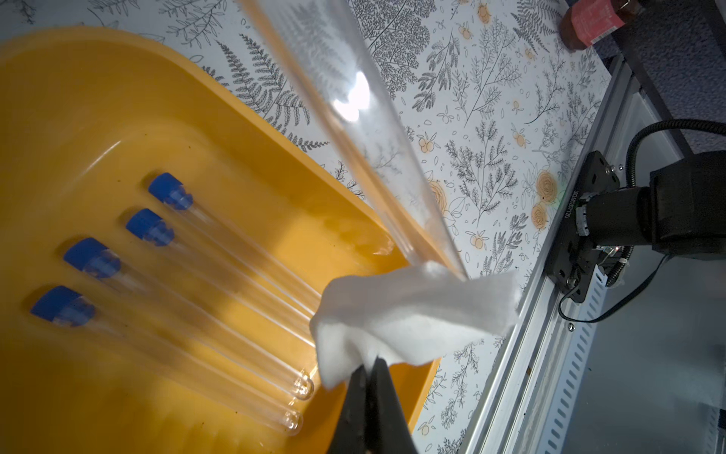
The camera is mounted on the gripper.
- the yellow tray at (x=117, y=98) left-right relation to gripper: left
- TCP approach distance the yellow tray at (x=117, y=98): 8.6 cm
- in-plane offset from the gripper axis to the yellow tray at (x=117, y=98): 13.2 cm to the left / 8.3 cm up
